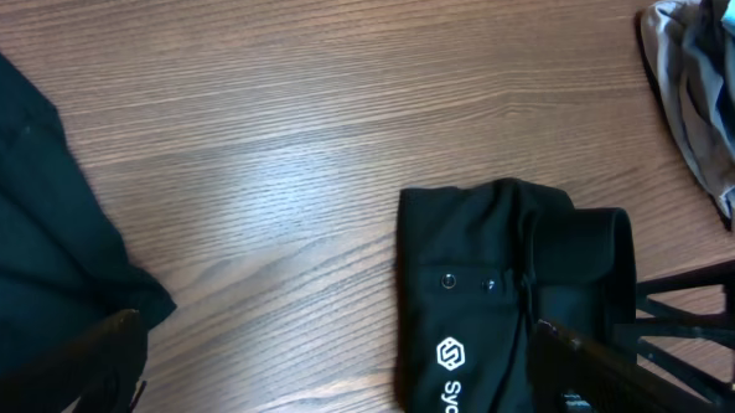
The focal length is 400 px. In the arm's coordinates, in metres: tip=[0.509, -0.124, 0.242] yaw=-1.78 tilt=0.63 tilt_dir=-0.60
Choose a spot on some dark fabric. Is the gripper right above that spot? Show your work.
Dark fabric: at (505, 233)
Spot straight below the gripper: (255, 266)
Gap right in the picture ≈ 0.210 m
Gap up in the picture ≈ 0.029 m
Picture right, in the arm's axes = (cos(yaw), sin(yaw)) = (cos(-1.78), sin(-1.78)) = (-0.208, -0.978)
Picture up, in the arm's axes = (-sin(yaw), cos(yaw)) = (0.978, -0.208)
Move = gap right × picture right + gap up × picture up = 0.210 × (-0.208, -0.978) + 0.029 × (0.978, -0.208) = (-0.015, -0.211) m
New position = tip + move = (0.509, -0.124) + (-0.015, -0.211) = (0.494, -0.335) m
Distance to move = √((-0.015)² + (-0.211)²) = 0.212 m
Lined up (within 0.02 m)? 0.212 ≥ 0.02, so no
